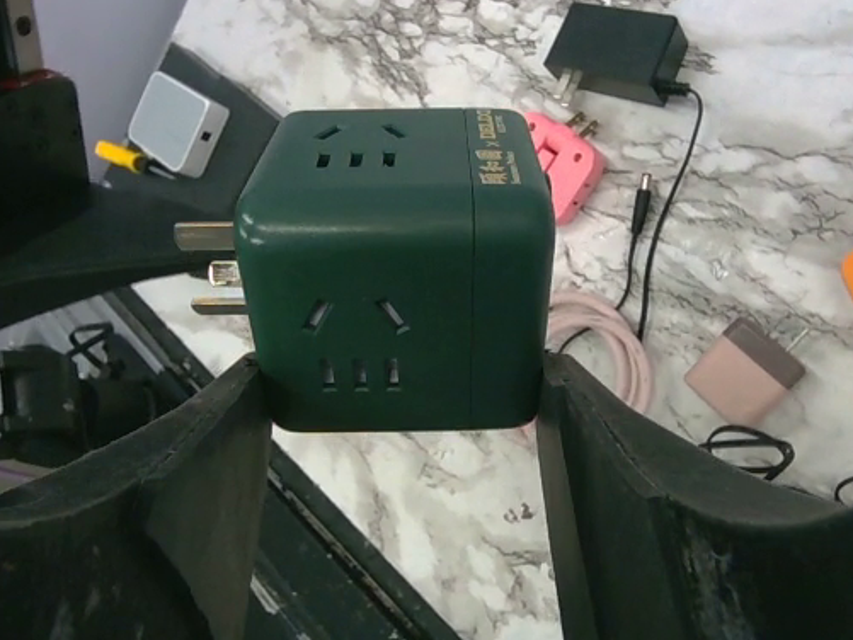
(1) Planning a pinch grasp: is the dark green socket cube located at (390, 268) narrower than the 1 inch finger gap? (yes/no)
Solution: No.
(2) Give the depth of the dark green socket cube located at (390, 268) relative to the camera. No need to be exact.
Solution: The distance from the camera to the dark green socket cube located at (390, 268) is 0.12 metres.
